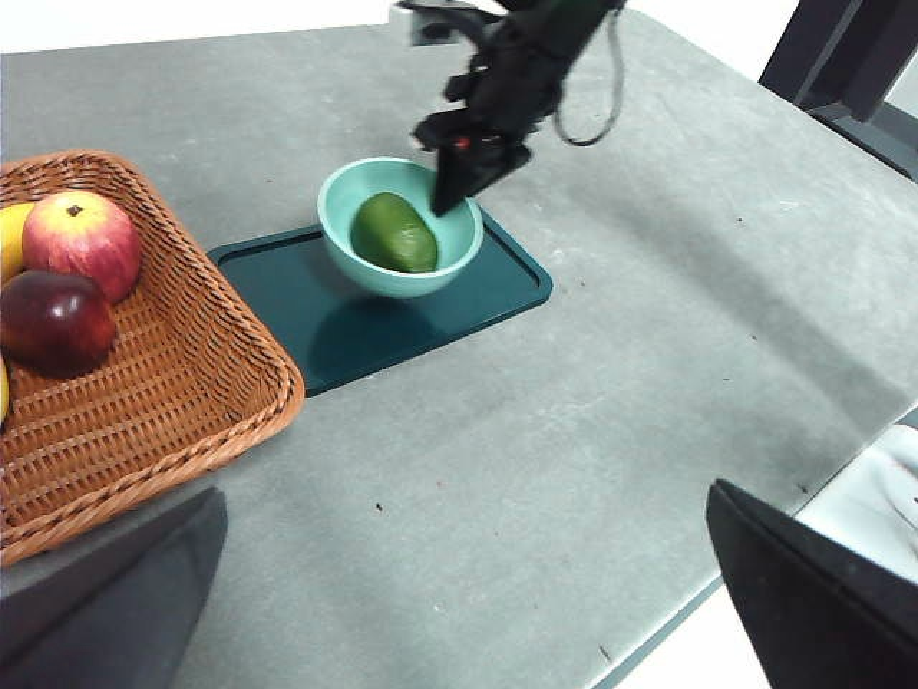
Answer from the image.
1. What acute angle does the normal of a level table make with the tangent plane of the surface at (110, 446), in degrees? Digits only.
88
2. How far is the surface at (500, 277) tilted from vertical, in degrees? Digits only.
89
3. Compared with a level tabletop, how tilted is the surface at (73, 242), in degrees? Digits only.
30
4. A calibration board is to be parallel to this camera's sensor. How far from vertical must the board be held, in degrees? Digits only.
46
